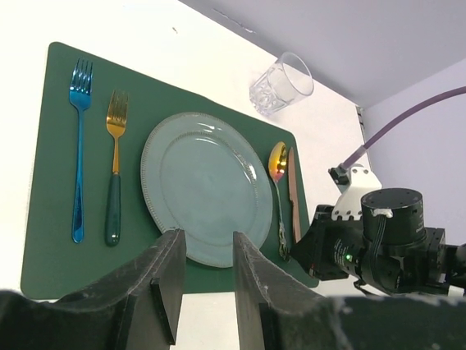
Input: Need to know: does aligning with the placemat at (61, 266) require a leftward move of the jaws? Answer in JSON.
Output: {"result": true}
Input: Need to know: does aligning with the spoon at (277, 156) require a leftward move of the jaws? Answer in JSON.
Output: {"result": false}
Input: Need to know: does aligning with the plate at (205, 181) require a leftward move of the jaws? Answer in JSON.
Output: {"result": true}
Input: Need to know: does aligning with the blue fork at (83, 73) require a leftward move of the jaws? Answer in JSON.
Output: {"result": true}
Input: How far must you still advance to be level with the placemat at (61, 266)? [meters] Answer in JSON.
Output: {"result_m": 0.064}
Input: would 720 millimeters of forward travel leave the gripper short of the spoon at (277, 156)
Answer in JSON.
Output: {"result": false}
